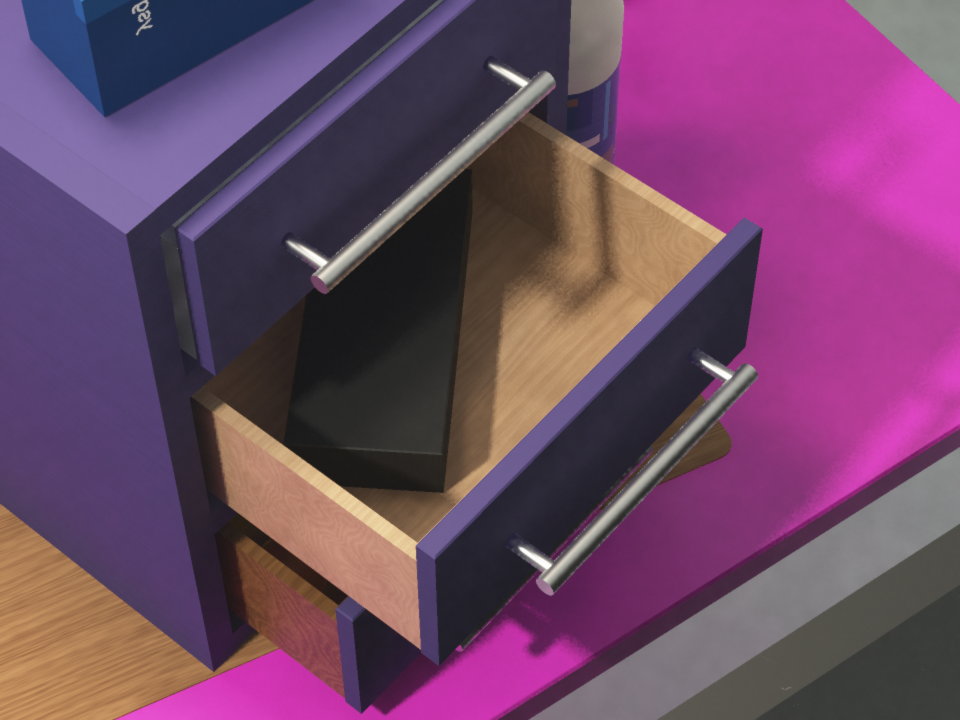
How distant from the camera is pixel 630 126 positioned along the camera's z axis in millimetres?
1570

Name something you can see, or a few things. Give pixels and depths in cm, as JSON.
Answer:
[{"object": "box", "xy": [386, 356], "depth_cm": 122.9}]

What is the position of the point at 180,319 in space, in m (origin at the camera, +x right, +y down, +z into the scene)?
(-0.142, -0.019, 1.105)

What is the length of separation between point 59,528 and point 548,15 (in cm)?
41.9

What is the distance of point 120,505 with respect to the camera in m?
1.25

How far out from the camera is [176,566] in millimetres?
1250

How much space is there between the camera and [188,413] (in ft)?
3.74

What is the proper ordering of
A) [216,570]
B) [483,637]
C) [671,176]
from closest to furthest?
[216,570] → [483,637] → [671,176]

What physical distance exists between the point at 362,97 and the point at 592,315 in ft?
0.85

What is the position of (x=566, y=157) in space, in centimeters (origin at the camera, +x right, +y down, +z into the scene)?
(4.7, -10.9, 125.8)

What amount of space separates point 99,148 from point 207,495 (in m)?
0.25

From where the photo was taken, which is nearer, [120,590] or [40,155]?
[40,155]

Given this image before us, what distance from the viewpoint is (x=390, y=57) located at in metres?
1.10

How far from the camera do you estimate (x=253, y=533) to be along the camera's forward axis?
135.6 cm

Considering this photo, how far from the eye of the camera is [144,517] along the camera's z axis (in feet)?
4.05

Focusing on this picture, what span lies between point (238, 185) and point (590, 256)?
1.013ft

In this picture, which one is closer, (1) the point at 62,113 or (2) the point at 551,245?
(1) the point at 62,113

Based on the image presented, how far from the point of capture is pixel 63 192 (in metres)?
1.02
